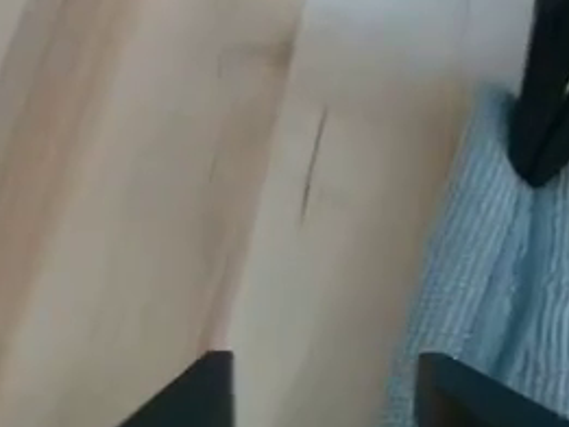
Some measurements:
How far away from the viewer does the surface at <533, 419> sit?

Somewhere near 8.2 cm.

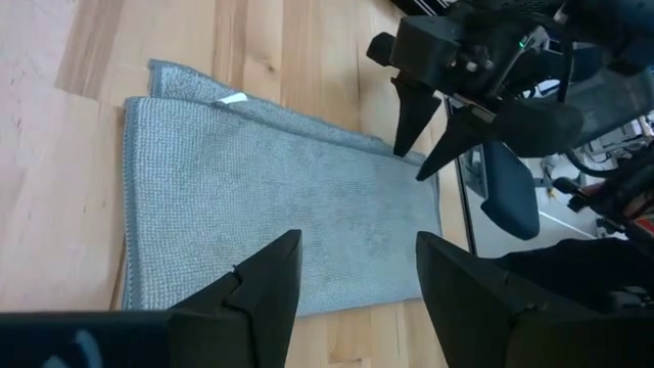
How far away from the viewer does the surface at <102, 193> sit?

Somewhere near 16.0 cm.

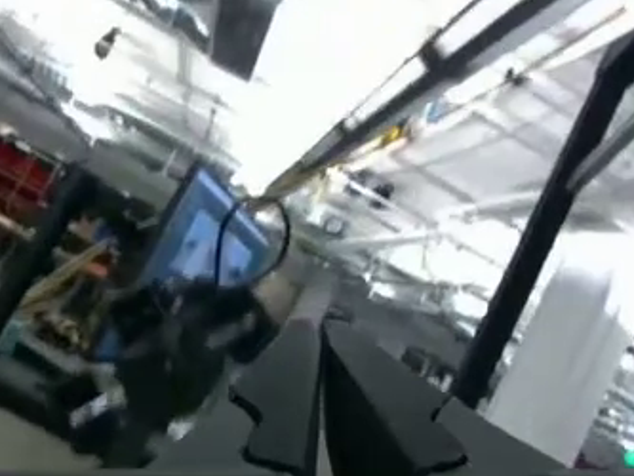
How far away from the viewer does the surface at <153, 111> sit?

Somewhere near 455.2 cm.

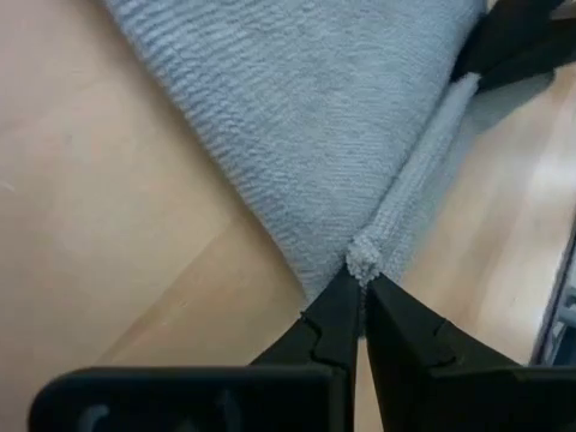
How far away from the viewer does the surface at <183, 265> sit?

Somewhere near 9.7 cm.

